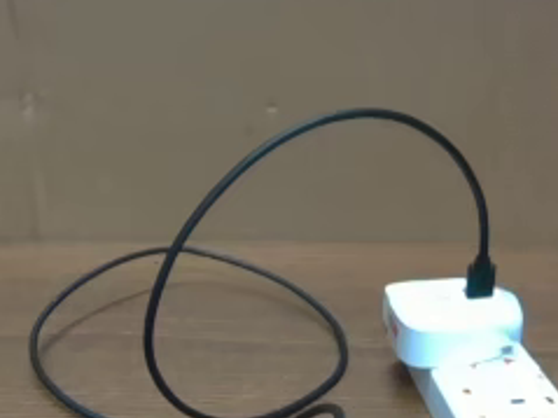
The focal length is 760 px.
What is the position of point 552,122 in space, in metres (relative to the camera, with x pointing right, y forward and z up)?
(0.207, 0.612, 0.064)

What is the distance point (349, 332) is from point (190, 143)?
0.681 ft

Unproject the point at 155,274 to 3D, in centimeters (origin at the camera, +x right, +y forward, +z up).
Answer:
(-9.5, 57.2, -5.0)

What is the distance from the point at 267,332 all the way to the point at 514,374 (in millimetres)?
157

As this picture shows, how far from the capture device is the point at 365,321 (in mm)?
516

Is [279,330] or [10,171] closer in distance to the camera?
[279,330]

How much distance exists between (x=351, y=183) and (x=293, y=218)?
55mm

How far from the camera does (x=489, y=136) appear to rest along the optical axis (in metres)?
0.613

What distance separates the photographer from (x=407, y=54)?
0.589 meters

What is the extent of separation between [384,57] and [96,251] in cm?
27.0

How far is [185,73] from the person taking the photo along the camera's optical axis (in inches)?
23.11

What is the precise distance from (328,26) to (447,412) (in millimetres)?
306

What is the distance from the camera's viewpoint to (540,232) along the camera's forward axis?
2.115ft

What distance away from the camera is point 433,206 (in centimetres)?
63.3

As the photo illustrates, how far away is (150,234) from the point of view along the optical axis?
63.5cm

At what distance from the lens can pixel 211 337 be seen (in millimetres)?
489

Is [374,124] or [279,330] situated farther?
[374,124]

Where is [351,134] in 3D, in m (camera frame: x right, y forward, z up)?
(0.055, 0.610, 0.057)

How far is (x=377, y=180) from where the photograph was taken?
2.047 feet

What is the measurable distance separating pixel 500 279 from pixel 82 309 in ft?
1.009
